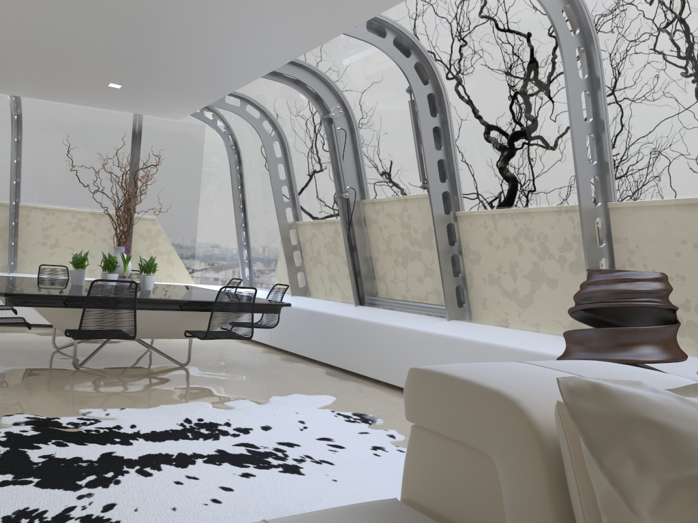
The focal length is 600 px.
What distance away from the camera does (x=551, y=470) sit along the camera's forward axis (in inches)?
53.4

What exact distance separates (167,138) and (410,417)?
8035 millimetres

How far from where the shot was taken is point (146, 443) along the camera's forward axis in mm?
3539

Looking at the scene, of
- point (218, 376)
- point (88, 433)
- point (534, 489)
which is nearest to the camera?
point (534, 489)

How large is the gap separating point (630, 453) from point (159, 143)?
8.71 m

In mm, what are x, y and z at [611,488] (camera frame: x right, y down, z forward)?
(519, 450, 1198)

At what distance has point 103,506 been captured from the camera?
103 inches

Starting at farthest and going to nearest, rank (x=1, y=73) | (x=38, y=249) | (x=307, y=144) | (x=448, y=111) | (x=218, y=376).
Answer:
(x=38, y=249) → (x=307, y=144) → (x=1, y=73) → (x=218, y=376) → (x=448, y=111)

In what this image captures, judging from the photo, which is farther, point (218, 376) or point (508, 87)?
point (218, 376)

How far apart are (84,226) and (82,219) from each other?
4.1 inches

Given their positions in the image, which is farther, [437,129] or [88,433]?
[437,129]

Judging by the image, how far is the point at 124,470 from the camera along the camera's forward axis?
3.06 metres

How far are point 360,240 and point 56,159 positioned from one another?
480 centimetres

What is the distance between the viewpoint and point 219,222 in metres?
9.55

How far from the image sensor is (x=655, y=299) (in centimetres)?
322

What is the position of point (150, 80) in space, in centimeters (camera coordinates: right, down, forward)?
(-202, -184, 614)

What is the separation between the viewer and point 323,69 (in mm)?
6315

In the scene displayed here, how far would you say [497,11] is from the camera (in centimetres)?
452

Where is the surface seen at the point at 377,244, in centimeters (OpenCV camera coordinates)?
(31, -19, 671)

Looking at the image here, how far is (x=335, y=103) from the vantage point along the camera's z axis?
6.58 meters

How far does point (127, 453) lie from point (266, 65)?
3554mm

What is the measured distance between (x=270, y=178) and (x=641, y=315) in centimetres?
536

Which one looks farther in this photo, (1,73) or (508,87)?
(1,73)
